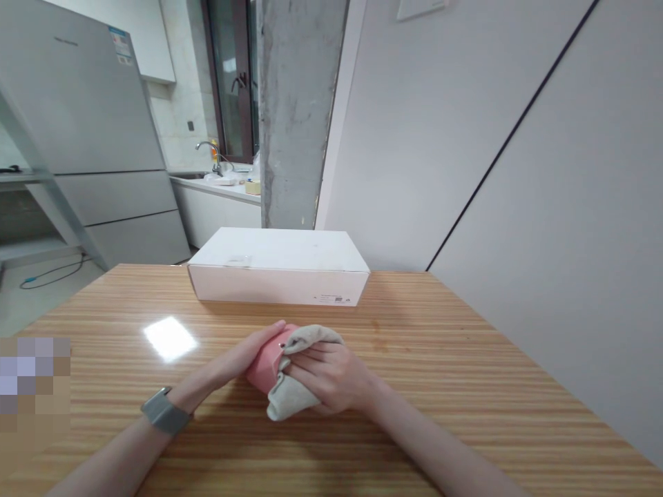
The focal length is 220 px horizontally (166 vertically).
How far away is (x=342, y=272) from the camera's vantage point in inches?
16.47

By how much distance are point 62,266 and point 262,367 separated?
243.6 centimetres

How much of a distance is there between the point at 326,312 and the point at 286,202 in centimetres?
51.8

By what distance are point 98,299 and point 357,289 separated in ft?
1.795

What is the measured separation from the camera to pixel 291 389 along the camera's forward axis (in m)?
0.222

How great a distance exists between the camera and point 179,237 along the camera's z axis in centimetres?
145.6

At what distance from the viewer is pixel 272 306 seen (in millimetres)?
451

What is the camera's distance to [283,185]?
72.5 centimetres

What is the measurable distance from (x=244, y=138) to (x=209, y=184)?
93.1cm

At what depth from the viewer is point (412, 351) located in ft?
1.331

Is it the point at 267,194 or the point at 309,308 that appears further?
the point at 267,194

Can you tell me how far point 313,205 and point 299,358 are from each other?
1.862ft

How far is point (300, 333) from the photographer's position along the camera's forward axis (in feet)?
0.847

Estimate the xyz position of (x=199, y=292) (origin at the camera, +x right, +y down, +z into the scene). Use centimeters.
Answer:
(-27.6, 12.3, 41.0)

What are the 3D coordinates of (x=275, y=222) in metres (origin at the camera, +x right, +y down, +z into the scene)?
(-0.224, -0.139, 0.841)

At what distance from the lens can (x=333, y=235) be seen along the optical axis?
0.576 m

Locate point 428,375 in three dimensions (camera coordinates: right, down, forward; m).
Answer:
(0.140, 0.254, 0.367)

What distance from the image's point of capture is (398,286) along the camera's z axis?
591mm

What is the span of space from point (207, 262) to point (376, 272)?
0.452m
